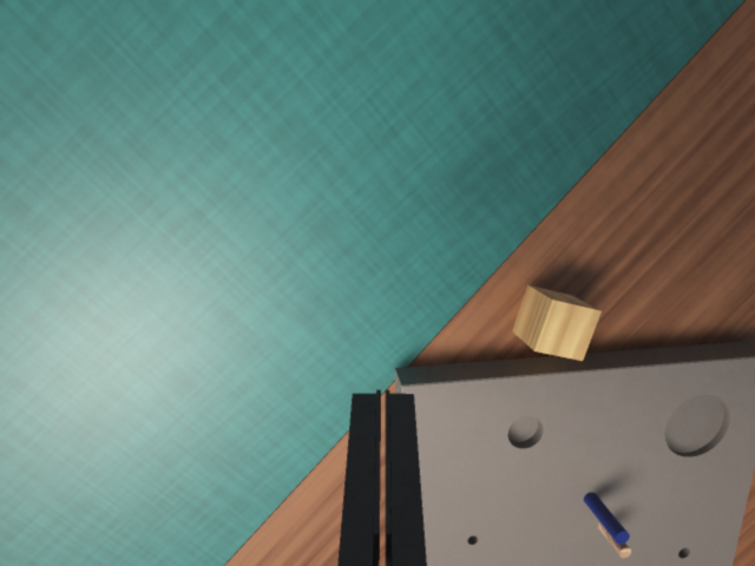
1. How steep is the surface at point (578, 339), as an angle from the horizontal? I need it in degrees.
0°
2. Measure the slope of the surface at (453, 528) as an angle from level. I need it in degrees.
0°
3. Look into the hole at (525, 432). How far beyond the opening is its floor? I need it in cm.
0.5 cm
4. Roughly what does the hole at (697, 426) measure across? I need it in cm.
3.1 cm
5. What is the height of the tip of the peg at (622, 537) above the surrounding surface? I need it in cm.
2.2 cm
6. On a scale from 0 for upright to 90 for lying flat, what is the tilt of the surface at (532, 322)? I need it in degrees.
0°
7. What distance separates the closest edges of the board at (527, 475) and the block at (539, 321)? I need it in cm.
0.7 cm
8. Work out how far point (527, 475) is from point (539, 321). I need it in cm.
7.1 cm
